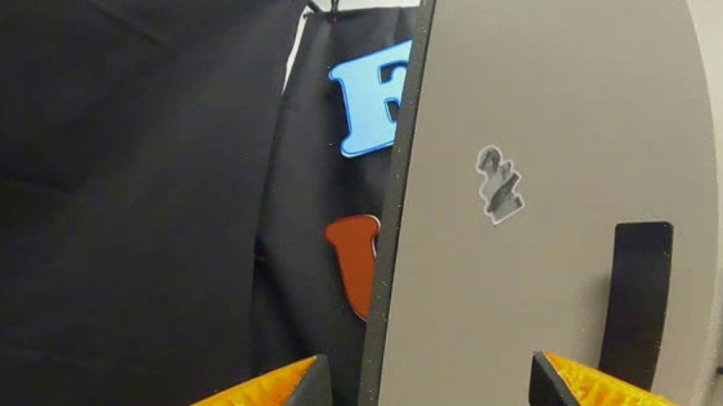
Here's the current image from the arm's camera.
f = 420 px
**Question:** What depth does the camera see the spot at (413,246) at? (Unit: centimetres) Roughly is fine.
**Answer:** 35 centimetres from the camera.

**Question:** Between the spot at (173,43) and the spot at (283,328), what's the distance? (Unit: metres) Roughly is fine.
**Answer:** 0.83 metres or so.

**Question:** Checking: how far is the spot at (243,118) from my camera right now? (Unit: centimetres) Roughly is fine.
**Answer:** Looks like 102 centimetres.

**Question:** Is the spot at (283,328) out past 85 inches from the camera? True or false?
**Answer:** False

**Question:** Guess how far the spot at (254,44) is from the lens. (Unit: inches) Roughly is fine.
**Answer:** Roughly 40 inches from the viewpoint.

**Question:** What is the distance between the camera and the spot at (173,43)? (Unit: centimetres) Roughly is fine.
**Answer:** Maybe 78 centimetres.

